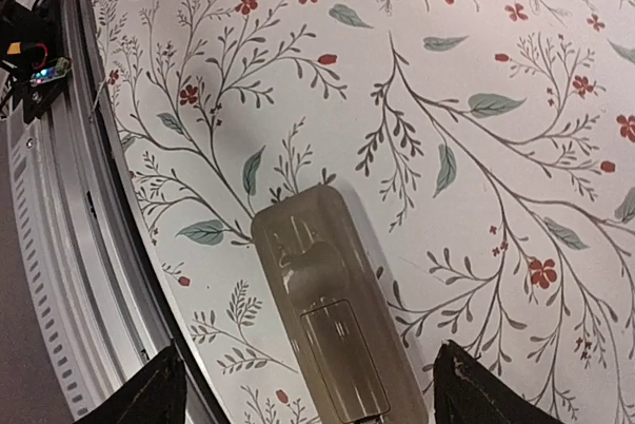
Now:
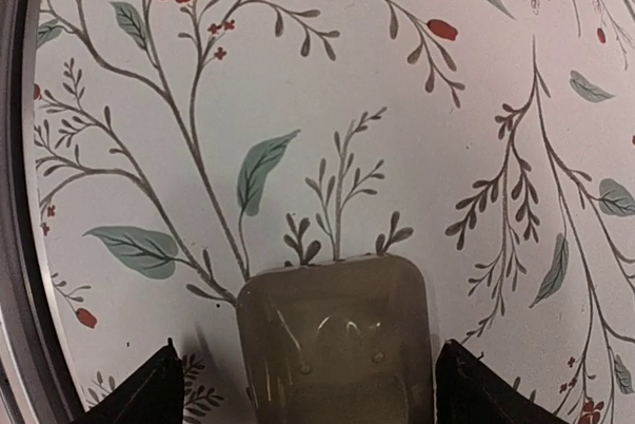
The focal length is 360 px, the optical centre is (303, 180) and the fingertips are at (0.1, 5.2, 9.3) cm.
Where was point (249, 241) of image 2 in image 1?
[255, 208]
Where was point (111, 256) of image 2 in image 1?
[191, 242]
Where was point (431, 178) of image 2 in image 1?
[338, 143]
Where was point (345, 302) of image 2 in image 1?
[293, 213]
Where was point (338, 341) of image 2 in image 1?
[295, 235]
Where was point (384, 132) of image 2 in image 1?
[307, 129]
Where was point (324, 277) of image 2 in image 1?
[283, 206]
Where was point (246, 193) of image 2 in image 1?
[248, 185]
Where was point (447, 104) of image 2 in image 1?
[338, 100]
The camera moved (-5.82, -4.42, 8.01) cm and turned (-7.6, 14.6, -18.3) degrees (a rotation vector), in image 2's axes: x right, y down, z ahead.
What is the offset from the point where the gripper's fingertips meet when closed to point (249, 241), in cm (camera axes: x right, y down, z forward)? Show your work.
Match in image 1: (255, 208)
Lens distortion: small
Without the rotation = (255, 208) rotated by (7.6, -14.6, 18.3) degrees = (158, 128)
Shift in y = 128 - 241 = -113 px
Pixels from centre = 128 - 180 = -52 px
Depth = (focal length · move down - pixels from centre · move ahead) / shift = (360 · (-4.42) - (-52) · 8.01) / (-113) = (-1591.2 - (-416.52)) / (-113) = -1174.68 / (-113) = 10.4 cm
Right of the camera = (x - centre x) · depth / focal length = (249 - 303) · 10.4 / 360 = -1.6 cm
Down from the camera = (y - centre y) · depth / focal length = (241 - 180) · 10.4 / 360 = 1.8 cm
Offset = (right, down, depth) - fingertips = (-1.6, 1.8, 10.4) - (0.1, 5.2, 9.3) = (-1.7, -3.4, 1.1) cm
Is that point where the fingertips would close? no
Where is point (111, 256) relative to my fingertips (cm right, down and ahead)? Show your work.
Match in image 1: (191, 242)
Lens distortion: too large to triangulate
Depth ≈ 10.2 cm
Right of the camera ≈ -6.2 cm
Down from the camera ≈ 2.4 cm
Offset = (right, down, depth) - fingertips = (-6.2, 2.4, 10.2) - (0.1, 5.2, 9.3) = (-6.3, -2.8, 0.9) cm
Is that point where the fingertips would close? no
